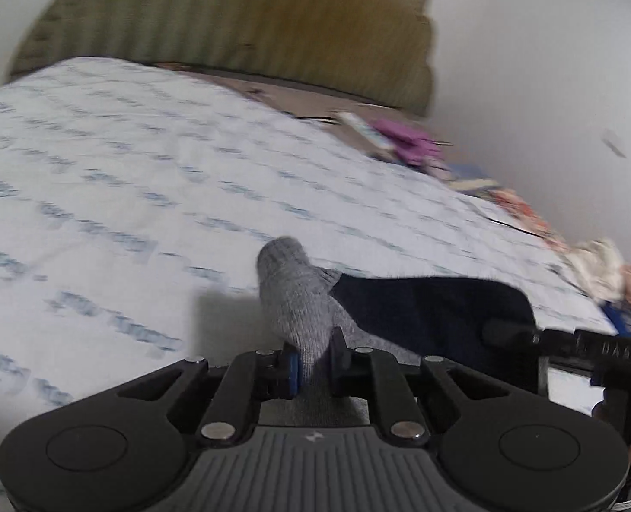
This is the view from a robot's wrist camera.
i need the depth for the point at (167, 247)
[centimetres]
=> 22.4 cm
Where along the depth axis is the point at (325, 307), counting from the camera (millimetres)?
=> 144 mm
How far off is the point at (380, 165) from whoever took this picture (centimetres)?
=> 55.6 cm
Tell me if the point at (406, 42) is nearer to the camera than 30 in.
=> Nope
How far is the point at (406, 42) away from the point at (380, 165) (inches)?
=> 43.5 in
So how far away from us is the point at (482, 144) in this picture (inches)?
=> 67.5 in
